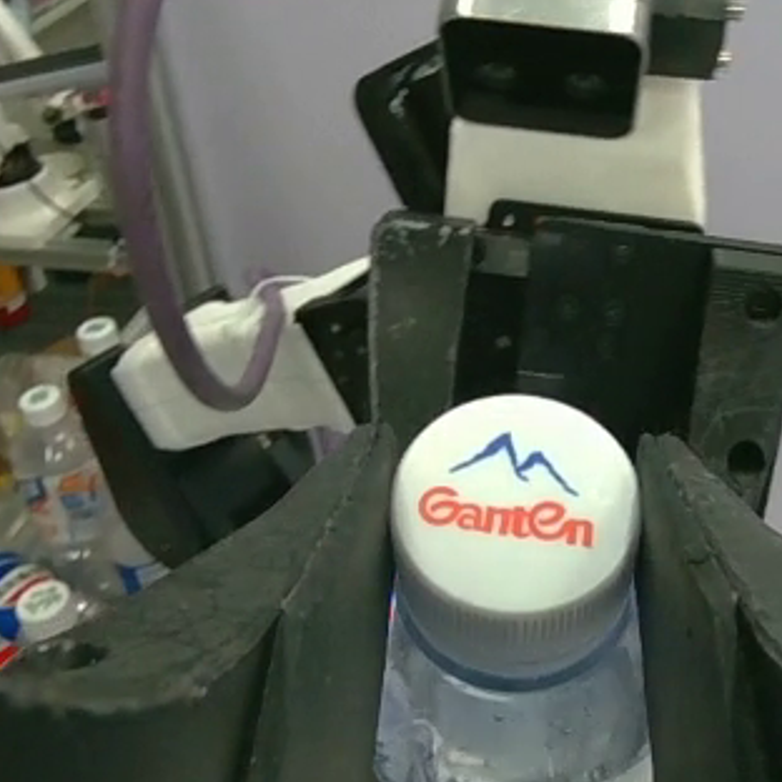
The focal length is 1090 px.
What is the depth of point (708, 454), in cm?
22.5
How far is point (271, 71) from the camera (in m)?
0.673
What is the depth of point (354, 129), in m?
0.684
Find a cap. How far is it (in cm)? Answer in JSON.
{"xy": [517, 487], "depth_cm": 13.2}
